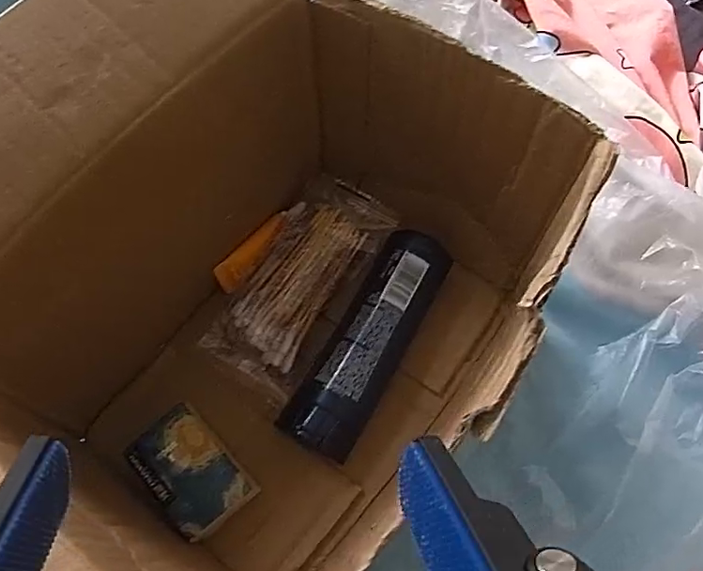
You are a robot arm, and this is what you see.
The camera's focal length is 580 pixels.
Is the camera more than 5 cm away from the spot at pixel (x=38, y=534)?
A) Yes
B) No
A
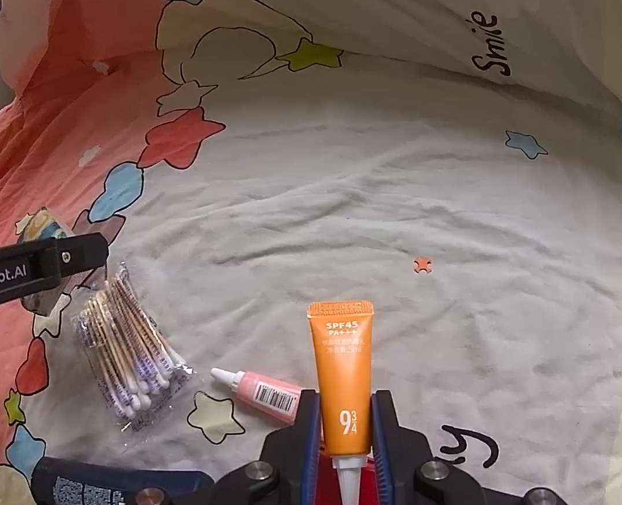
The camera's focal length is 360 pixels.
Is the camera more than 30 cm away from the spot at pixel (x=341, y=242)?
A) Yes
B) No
B
